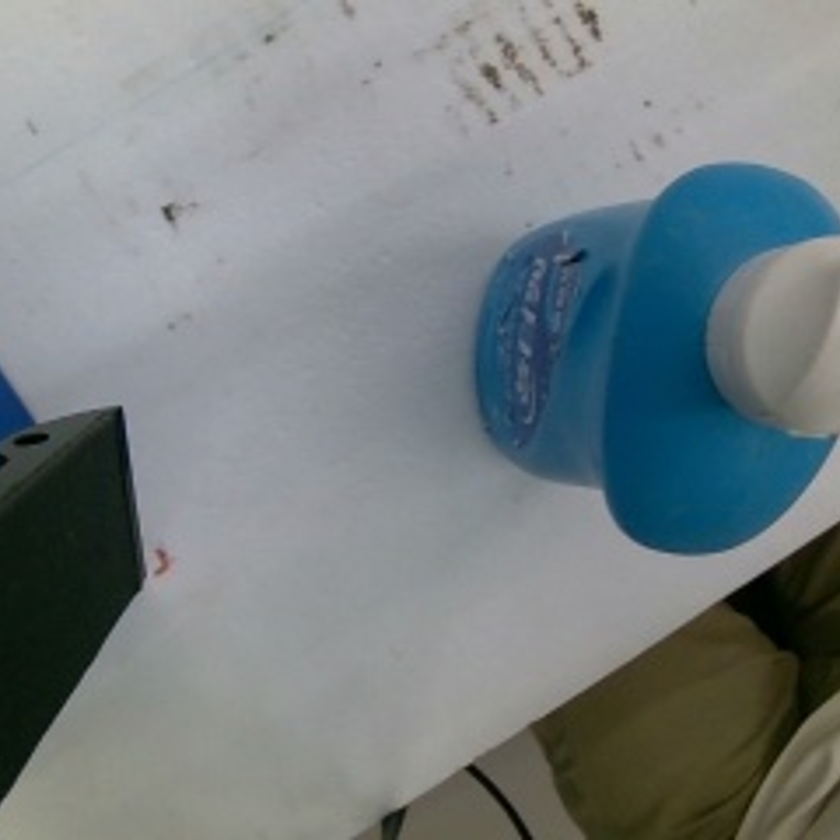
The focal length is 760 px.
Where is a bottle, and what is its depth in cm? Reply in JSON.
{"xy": [701, 327], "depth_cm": 13.8}
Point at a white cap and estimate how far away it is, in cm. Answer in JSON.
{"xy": [820, 309], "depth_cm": 11.6}
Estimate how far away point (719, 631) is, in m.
0.488
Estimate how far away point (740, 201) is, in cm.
14.5
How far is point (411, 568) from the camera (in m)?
0.315
